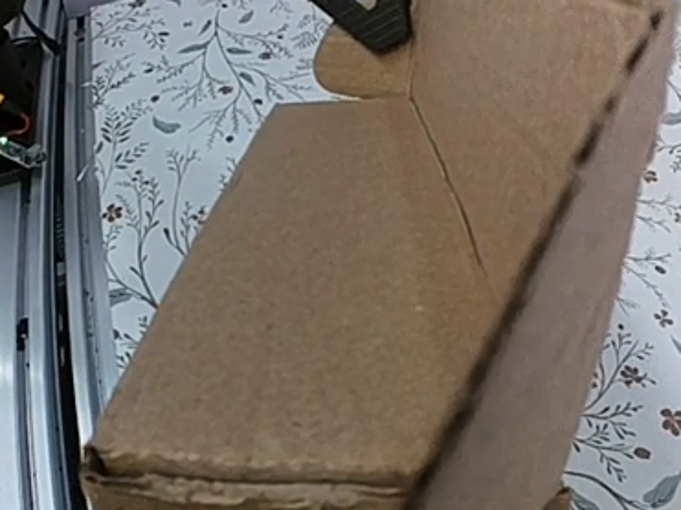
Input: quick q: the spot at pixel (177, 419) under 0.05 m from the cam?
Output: No.
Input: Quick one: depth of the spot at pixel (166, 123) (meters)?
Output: The range from the camera to the spot at pixel (166, 123) is 0.450 m.
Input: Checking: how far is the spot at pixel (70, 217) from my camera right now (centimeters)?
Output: The distance between the lens and the spot at pixel (70, 217) is 39.0 cm.
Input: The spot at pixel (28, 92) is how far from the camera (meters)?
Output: The distance from the camera to the spot at pixel (28, 92) is 0.455 m.
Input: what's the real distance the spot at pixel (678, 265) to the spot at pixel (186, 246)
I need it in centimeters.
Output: Taking depth into account, the spot at pixel (678, 265) and the spot at pixel (186, 246) are 31.5 cm apart.
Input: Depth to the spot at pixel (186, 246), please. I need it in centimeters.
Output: The spot at pixel (186, 246) is at a depth of 37.4 cm.
